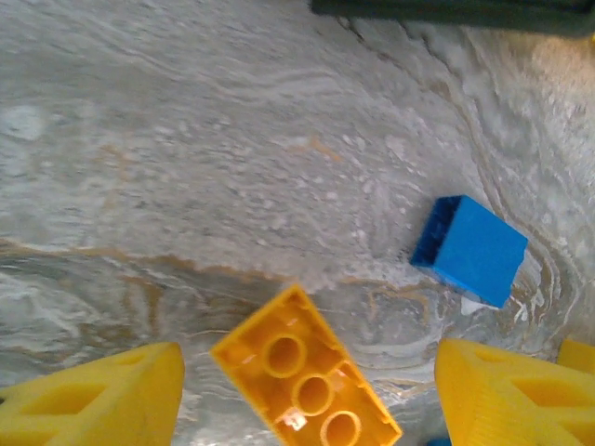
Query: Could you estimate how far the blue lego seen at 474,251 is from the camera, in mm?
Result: 140 millimeters
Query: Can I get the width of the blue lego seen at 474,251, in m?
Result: 0.041 meters
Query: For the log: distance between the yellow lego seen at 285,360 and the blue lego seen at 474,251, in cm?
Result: 8.3 centimeters
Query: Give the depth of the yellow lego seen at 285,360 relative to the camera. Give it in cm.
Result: 11.0 centimeters
